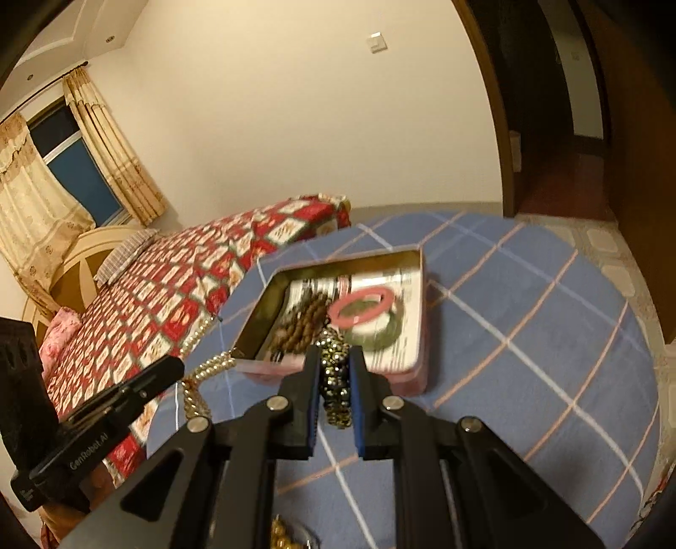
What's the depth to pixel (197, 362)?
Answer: 335mm
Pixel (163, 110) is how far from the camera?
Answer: 1517mm
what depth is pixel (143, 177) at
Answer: 1642mm
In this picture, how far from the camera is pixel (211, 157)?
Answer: 1776mm
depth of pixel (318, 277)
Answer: 348mm
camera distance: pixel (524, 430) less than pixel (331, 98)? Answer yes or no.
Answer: yes
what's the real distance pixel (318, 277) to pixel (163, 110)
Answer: 2435mm
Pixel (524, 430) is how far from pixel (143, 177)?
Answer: 2546mm
